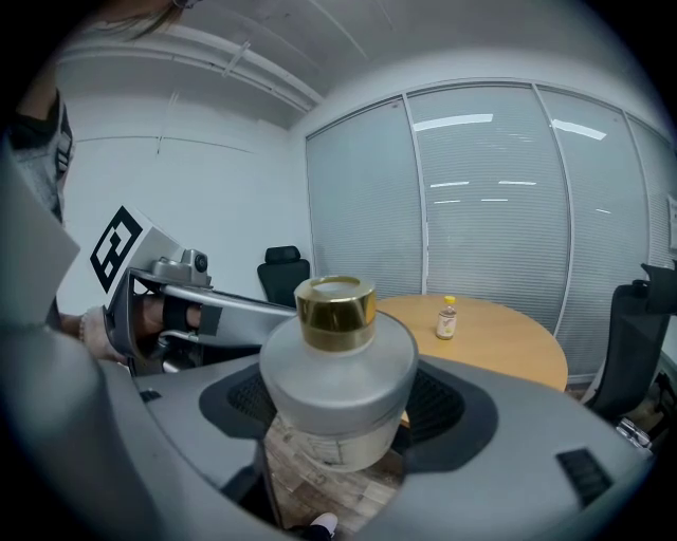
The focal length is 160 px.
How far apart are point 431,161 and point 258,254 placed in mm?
1656

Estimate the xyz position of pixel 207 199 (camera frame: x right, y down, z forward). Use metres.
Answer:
(-1.109, -0.625, 1.029)

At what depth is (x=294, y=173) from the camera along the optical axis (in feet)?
5.231

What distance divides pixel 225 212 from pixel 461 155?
189.8 cm

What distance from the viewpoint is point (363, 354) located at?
0.202ft

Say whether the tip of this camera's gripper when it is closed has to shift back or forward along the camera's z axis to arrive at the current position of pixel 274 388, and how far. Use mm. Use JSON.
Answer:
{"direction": "back", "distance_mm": 53}

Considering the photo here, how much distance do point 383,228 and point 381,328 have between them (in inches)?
49.66

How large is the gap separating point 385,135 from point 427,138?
1.143 feet

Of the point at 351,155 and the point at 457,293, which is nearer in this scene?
the point at 457,293

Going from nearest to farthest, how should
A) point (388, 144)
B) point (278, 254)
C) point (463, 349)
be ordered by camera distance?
1. point (463, 349)
2. point (388, 144)
3. point (278, 254)

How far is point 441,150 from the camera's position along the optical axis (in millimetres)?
856

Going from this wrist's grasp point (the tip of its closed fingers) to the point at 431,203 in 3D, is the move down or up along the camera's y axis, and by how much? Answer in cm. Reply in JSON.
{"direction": "up", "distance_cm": 55.9}

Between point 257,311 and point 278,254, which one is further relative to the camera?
point 278,254

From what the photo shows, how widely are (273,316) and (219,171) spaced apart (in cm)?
168.0

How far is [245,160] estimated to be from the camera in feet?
3.970

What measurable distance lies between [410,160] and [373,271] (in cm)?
94.3

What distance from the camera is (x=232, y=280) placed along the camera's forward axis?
1.250 meters

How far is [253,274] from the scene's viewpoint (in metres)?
1.398

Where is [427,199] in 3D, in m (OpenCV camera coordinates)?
(0.631, -0.540, 1.002)

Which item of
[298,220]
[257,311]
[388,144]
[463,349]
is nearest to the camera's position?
[257,311]

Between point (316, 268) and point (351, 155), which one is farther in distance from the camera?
point (316, 268)

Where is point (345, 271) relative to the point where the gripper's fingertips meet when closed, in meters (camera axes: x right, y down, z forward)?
(0.054, -0.079, 1.397)

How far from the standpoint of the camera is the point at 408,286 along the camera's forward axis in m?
1.203

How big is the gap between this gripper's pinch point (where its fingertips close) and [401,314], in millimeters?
805

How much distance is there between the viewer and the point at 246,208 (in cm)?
129.8

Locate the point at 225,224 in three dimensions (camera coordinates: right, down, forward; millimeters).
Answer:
(-994, -428, 1172)

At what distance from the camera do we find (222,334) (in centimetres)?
8.5
